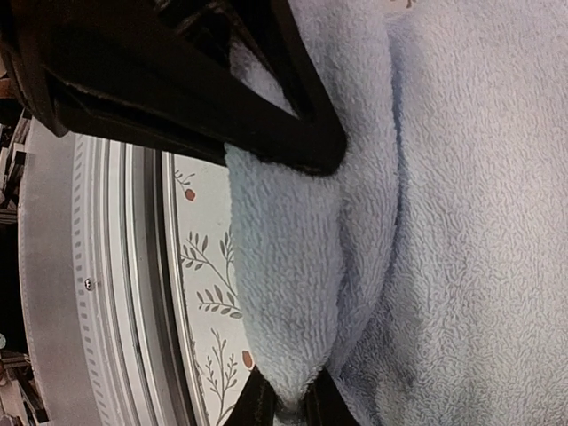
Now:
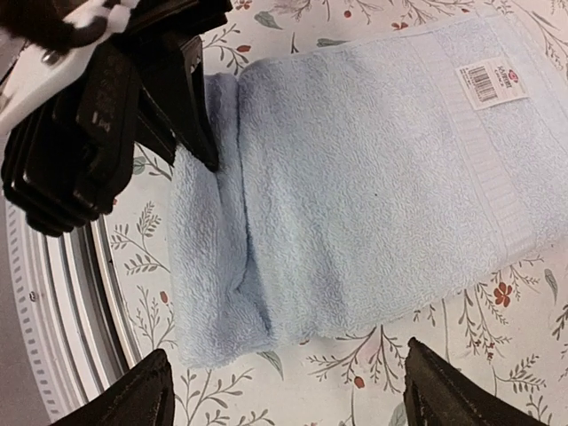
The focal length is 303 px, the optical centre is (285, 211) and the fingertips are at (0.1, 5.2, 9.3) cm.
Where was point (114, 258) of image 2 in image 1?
[184, 278]
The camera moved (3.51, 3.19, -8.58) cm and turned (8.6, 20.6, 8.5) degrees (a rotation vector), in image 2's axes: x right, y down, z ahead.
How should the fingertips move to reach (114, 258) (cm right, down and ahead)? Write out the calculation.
In image 1: (184, 278)
Lens distortion: significant, but it mostly cancels in the depth
Corrected for the turn = (184, 278) rotated by (-8.6, -20.6, -8.5) degrees = (48, 377)
Parallax in y = 377 − 258 = 119 px
Pixels from centre = 377 − 211 = 166 px
Depth = (focal length × move down − pixels from centre × move ahead) ÷ parallax = (303 × 3.19 − 166 × (-8.58)) ÷ 119 = (966.57 − (-1424.28)) ÷ 119 = 2390.85 ÷ 119 = 20.1 cm
Right of the camera ≈ -12.9 cm
Down from the camera ≈ 3.6 cm
Offset = (right, down, depth) − fingertips = (-12.9, 3.6, 20.1) − (0.1, 5.2, 9.3) = (-13.0, -1.6, 10.8) cm
If I closed now, would that point be between the fingertips? no
